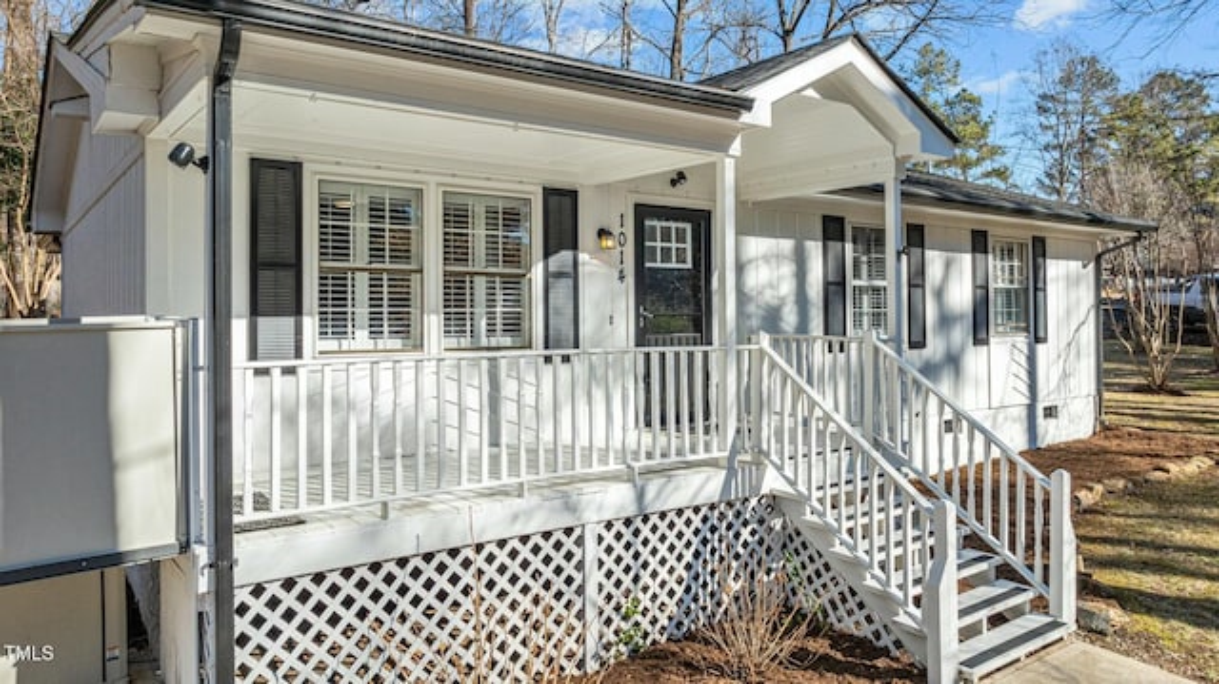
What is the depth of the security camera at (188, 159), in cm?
399.0
